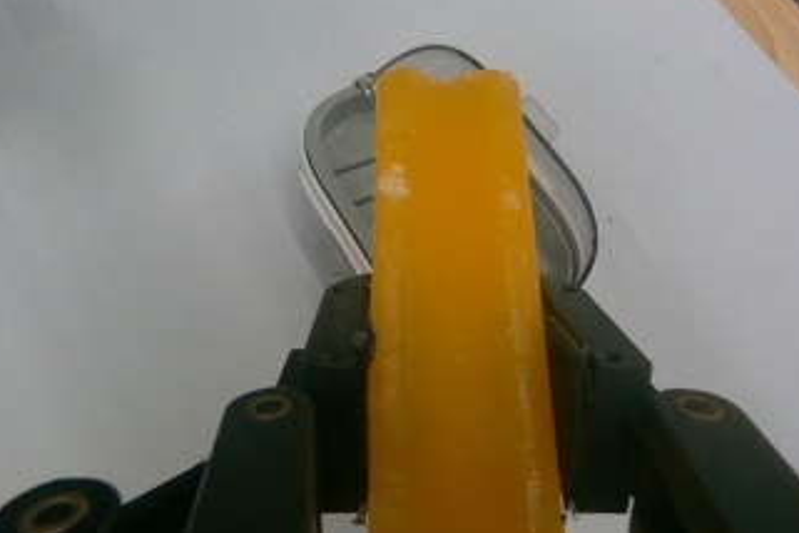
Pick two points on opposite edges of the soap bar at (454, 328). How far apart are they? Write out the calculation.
Actual span ≈ 2.6 cm
Edges: (374, 328), (541, 328)
Apparent span = 541 − 374 = 167 px
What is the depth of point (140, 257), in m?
0.254
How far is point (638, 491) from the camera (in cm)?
7.4
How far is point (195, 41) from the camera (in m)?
0.290
